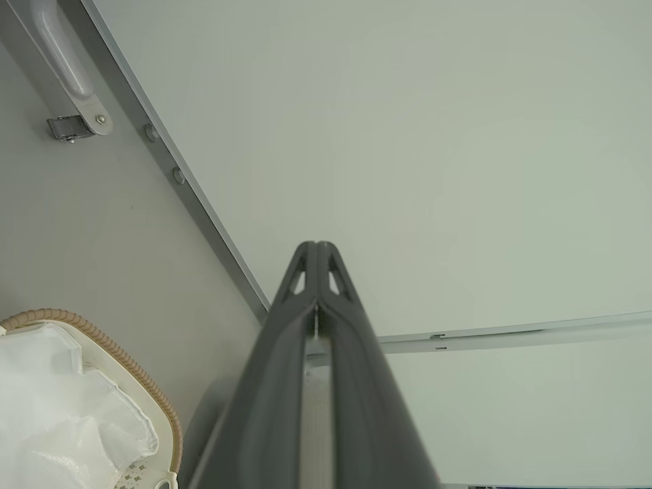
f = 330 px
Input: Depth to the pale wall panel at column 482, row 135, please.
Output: 54.6 centimetres
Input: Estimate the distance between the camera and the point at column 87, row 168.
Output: 52.6 centimetres
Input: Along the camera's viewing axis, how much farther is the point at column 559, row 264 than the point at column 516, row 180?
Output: 10.4 centimetres
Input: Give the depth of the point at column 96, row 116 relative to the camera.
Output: 47.7 centimetres
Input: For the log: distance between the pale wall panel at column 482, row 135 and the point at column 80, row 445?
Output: 73.3 centimetres
